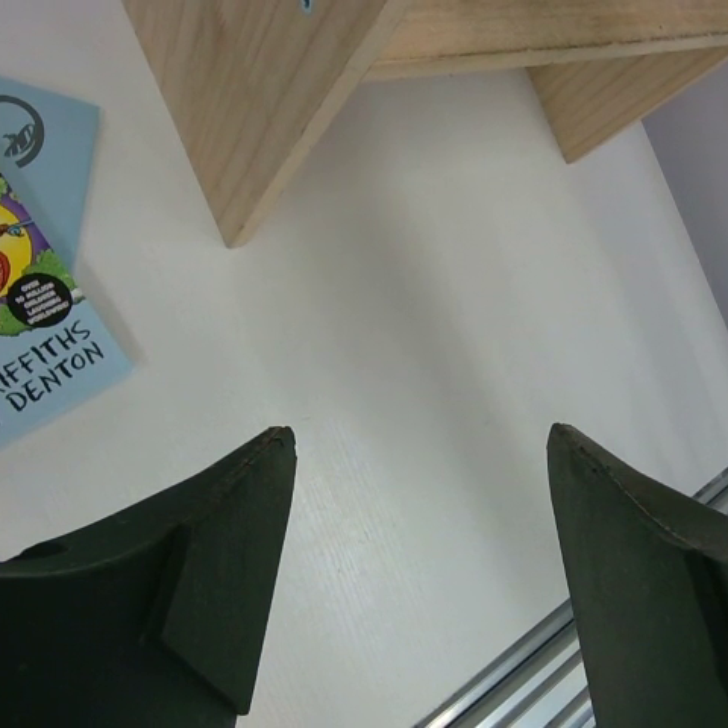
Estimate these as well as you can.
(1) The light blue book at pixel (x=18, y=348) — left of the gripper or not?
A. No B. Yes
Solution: B
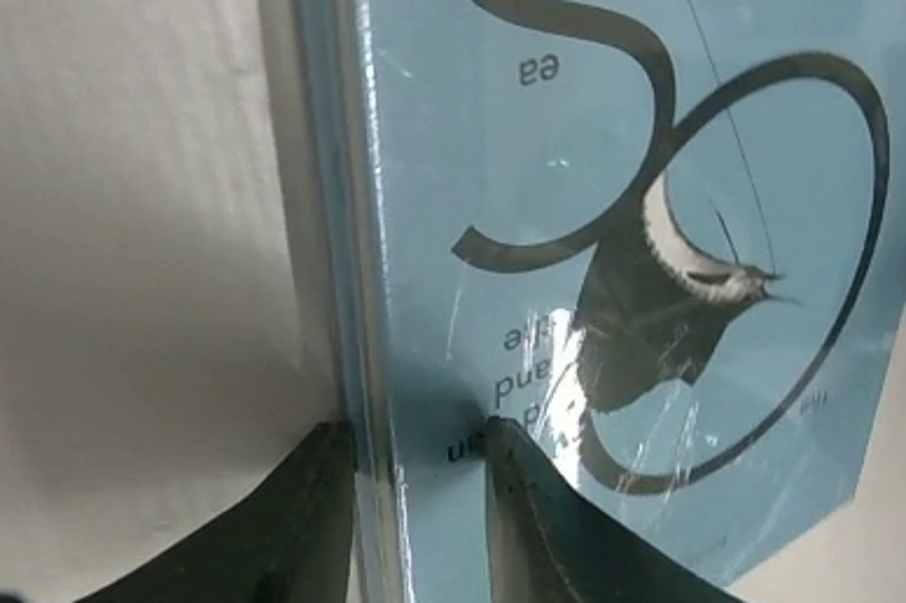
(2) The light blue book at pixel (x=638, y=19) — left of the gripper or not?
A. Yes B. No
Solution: B
